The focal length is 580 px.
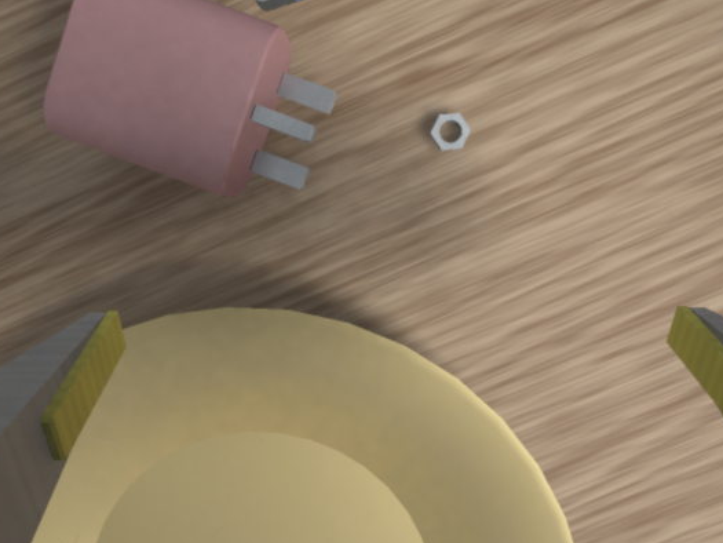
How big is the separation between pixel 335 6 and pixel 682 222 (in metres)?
0.117

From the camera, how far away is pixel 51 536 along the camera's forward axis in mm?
174

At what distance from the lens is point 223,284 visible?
17.2 cm

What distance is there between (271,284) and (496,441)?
3.01 inches

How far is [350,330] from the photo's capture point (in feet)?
0.506

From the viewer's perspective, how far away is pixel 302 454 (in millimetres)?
175

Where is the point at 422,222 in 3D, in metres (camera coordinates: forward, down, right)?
(0.169, -0.014, 0.018)

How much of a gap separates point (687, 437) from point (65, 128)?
0.192m

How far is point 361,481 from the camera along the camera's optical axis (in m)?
0.176

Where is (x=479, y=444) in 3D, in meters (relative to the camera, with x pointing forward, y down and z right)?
(0.160, 0.047, 0.032)

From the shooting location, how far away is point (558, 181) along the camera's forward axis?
16.7cm

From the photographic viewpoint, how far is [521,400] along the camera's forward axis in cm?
17.6

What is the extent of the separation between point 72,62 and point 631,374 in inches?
6.77

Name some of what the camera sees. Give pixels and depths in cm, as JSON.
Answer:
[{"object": "plug", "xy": [176, 83], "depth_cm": 13.4}, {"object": "nut", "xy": [462, 128], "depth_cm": 16.1}]

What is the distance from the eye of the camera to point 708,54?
162 mm
